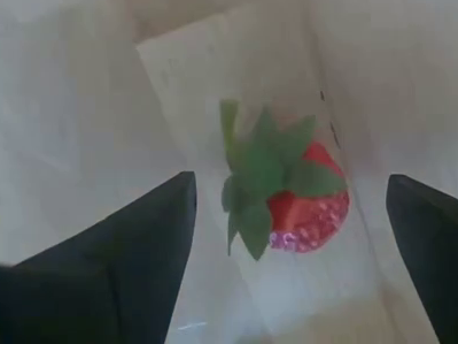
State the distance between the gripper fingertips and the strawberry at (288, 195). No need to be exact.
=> Approximately 0.02 meters.
